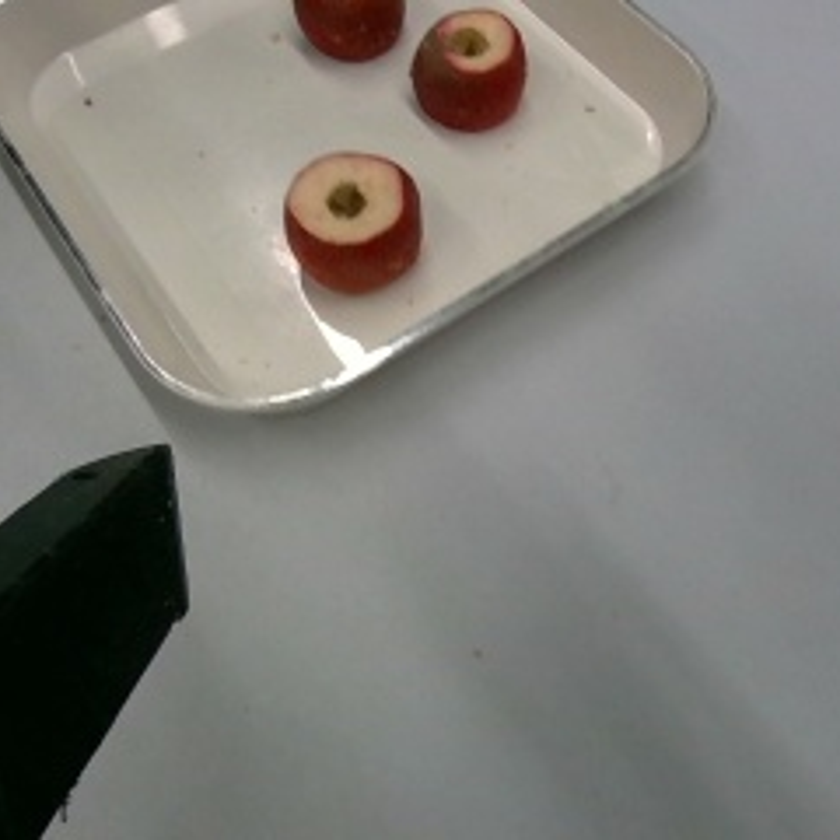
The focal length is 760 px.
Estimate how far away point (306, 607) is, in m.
0.15
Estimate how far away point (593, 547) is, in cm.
15.6
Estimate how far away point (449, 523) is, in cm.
15.8
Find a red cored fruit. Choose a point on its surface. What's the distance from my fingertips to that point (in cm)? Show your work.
Where the fingertips would meet: pixel (517, 463), depth ≈ 11.2 cm
Red cored fruit: pixel (351, 208), depth ≈ 17.1 cm
Forward = object depth - fingertip depth = 17.1 - 11.2 = 5.9 cm
Right of the fingertips ≈ -3.2 cm
Down from the fingertips ≈ -5.4 cm
Straight-line distance = √(forward² + right² + down²) = √(5.9² + (-3.2)² + (-5.4)²) = 8.6 cm
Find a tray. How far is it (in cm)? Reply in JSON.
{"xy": [162, 106], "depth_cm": 20.3}
